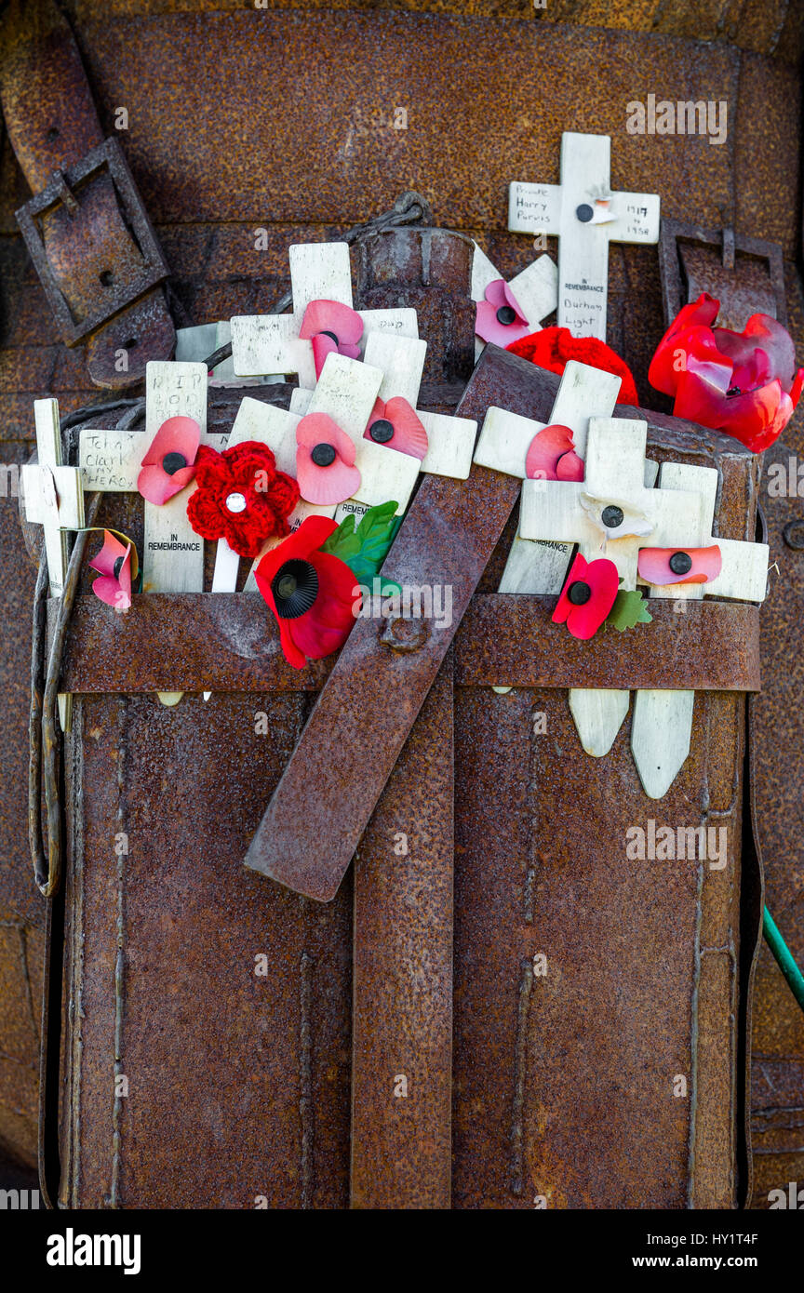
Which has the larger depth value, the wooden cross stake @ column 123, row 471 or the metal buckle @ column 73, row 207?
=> The metal buckle is more distant.
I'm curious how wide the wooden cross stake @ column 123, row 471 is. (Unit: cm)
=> Best guess: 6.2 centimeters.
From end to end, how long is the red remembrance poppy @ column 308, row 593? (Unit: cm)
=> 5.8 centimeters.
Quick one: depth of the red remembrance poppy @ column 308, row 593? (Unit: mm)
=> It's 602 millimeters away.
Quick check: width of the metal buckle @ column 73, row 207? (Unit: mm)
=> Approximately 66 millimeters.
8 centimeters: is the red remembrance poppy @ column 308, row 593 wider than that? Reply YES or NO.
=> NO
